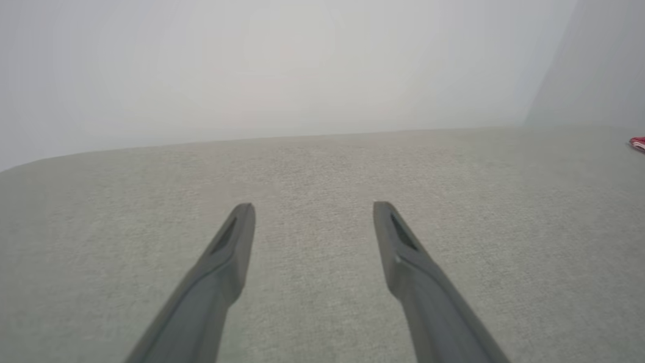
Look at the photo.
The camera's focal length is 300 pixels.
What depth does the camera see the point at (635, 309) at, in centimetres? 20.4
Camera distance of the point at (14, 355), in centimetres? 18.0
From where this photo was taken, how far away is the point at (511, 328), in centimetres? 19.4
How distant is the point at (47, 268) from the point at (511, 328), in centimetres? 34.2
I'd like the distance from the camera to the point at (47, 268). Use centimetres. 23.0
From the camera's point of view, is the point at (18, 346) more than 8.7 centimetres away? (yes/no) yes
